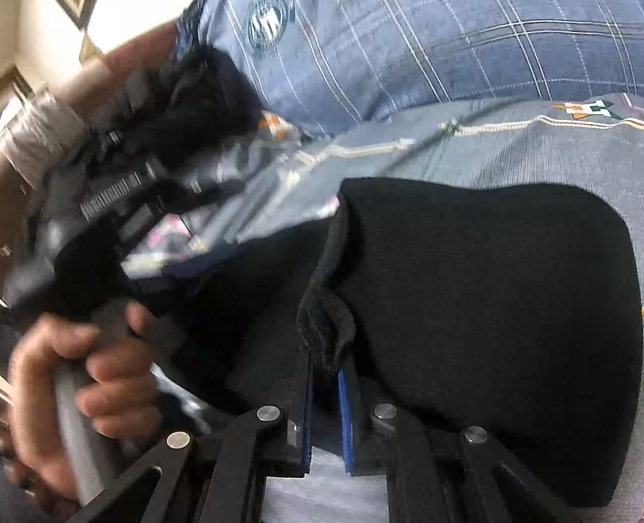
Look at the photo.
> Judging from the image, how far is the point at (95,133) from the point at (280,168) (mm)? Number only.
351
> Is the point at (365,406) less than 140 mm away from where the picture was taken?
Yes.
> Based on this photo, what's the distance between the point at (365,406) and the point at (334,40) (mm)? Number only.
499
